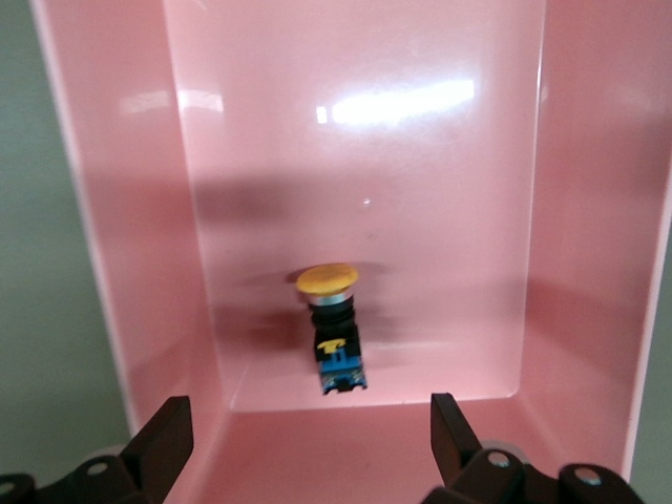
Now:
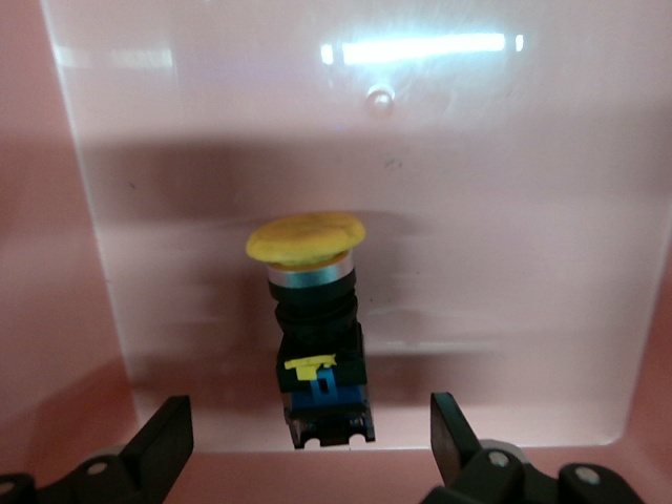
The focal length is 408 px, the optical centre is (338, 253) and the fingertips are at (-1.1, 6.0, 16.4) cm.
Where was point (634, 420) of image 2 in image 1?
[524, 379]
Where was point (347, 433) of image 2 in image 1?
[352, 385]
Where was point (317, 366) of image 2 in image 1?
[335, 345]
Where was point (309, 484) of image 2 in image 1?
[330, 424]
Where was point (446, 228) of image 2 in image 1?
[403, 270]
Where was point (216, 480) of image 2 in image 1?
[273, 424]
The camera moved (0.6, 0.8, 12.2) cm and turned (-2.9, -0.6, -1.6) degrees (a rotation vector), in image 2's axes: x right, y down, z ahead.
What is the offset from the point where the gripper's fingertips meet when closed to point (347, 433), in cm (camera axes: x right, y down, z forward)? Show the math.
Match in image 1: (352, 385)
Lens distortion: small
Corrected for the turn = (352, 385) rotated by (2.9, 0.6, 1.6) degrees = (353, 363)
Disparity in y = 363 - 433 = -70 px
Pixels from centre = 363 - 253 = 110 px
Depth = (focal length × move down - pixels from centre × move ahead) / disparity = (408 × 0.8 - 110 × 12.2) / (-70) = (326.4 - 1342) / (-70) = -1015.6 / (-70) = 14.5 cm
Right of the camera = (x - centre x) × depth / focal length = (347 - 338) × 14.5 / 408 = 0.3 cm
Down from the camera = (y - centre y) × depth / focal length = (433 - 253) × 14.5 / 408 = 6.4 cm
Offset = (right, down, depth) - fingertips = (0.3, 6.4, 14.5) - (-1.1, 6.0, 16.4) = (1.4, 0.4, -1.9) cm
If I closed now, would that point be between the fingertips? yes
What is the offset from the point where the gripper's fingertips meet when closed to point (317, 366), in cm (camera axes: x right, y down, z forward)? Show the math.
Match in image 1: (335, 345)
Lens distortion: small
Corrected for the turn = (335, 345) rotated by (2.9, 0.6, 1.6) degrees = (337, 323)
Disparity in y = 323 - 366 = -43 px
Pixels from centre = 323 - 253 = 70 px
Depth = (focal length × move down - pixels from centre × move ahead) / disparity = (408 × 0.8 - 70 × 12.2) / (-43) = (326.4 - 854) / (-43) = -527.6 / (-43) = 12.3 cm
Right of the camera = (x - centre x) × depth / focal length = (317 - 338) × 12.3 / 408 = -0.6 cm
Down from the camera = (y - centre y) × depth / focal length = (366 - 253) × 12.3 / 408 = 3.4 cm
Offset = (right, down, depth) - fingertips = (-0.6, 3.4, 12.3) - (-1.1, 6.0, 16.4) = (0.5, -2.6, -4.1) cm
If I closed now, would that point be between the fingertips? no
